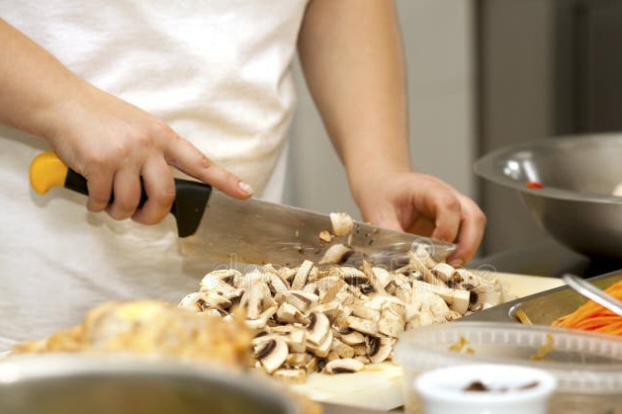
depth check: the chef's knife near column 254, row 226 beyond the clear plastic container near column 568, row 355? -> Yes
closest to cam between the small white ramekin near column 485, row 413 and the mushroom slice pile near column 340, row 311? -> The small white ramekin.
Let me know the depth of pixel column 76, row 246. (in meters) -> It's roughly 1.533 m from the lens.
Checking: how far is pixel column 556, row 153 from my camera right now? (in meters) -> About 1.795 m.
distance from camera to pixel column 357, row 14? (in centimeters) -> It's roughly 175.2 cm from the lens.
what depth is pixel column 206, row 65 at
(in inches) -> The camera is 61.0 in from pixel column 206, row 65.
